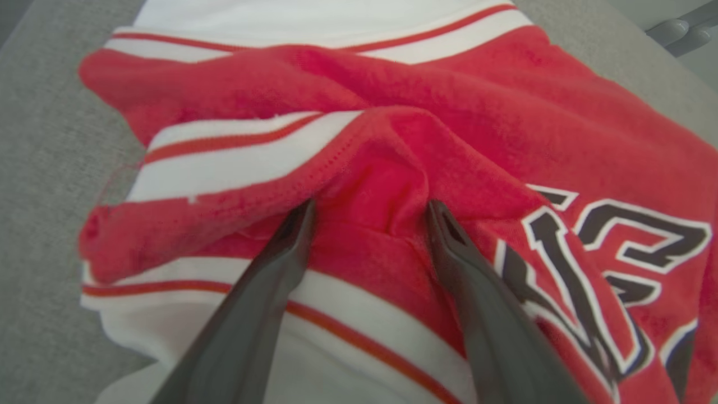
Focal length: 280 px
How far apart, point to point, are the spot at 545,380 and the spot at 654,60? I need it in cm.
Roughly 17.5 centimetres.
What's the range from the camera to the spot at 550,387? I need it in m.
Roughly 0.050 metres.
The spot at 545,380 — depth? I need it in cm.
Roughly 5.1 centimetres.
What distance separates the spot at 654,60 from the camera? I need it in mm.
Roughly 130 millimetres.
